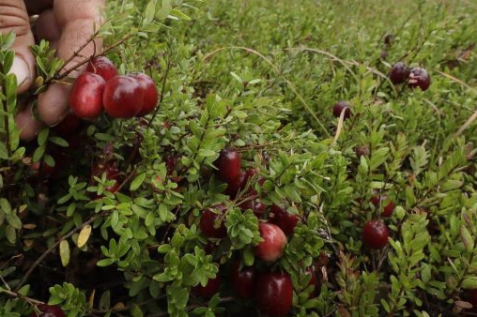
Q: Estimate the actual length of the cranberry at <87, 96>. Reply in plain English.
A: The object referred to as the cranberry at <87, 96> is roughly 1.8 centimetres long.
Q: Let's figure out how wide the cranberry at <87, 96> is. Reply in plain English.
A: Edge to edge, the cranberry at <87, 96> spans 1.2 centimetres.
